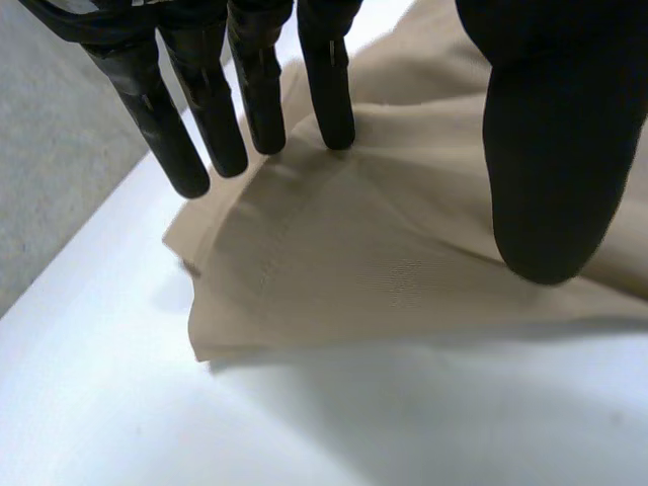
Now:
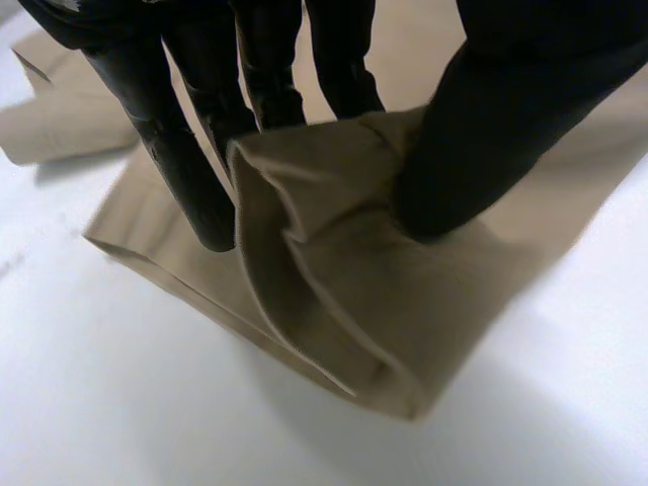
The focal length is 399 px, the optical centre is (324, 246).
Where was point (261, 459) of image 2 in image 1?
out of view
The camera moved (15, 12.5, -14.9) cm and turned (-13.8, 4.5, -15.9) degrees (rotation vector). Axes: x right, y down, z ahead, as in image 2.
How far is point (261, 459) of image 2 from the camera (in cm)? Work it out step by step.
Match in image 1: out of view, so can't triangulate
Depth by eye ~ 20.5 cm
